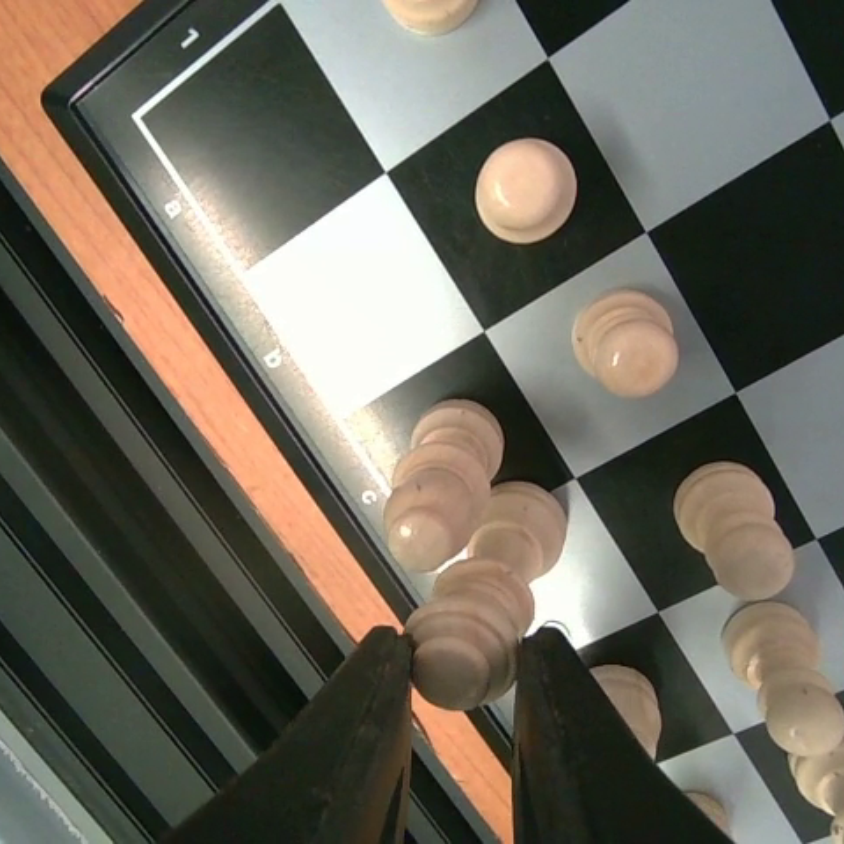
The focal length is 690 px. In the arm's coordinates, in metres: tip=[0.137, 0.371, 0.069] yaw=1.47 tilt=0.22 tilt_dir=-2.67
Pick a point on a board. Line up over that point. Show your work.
Board: pixel (800, 171)
Going straight down, the gripper lands at: (470, 665)
Offset right in the picture ≈ 0.047 m
Offset up in the picture ≈ 0.067 m
Picture right, in the arm's axes = (cos(yaw), sin(yaw)) = (cos(1.47), sin(1.47)) = (0.101, 0.995)
Picture up, in the arm's axes = (-sin(yaw), cos(yaw)) = (-0.995, 0.101)
Move = offset right * picture right + offset up * picture up = 0.047 * (0.101, 0.995) + 0.067 * (-0.995, 0.101) = (-0.062, 0.054) m
Target = tip + move = (0.137, 0.371) + (-0.062, 0.054) = (0.075, 0.425) m
Length of the move = sqrt((-0.062)^2 + 0.054^2) = 0.082 m
Already lined up (within 0.02 m)? 0.082 >= 0.02, so no
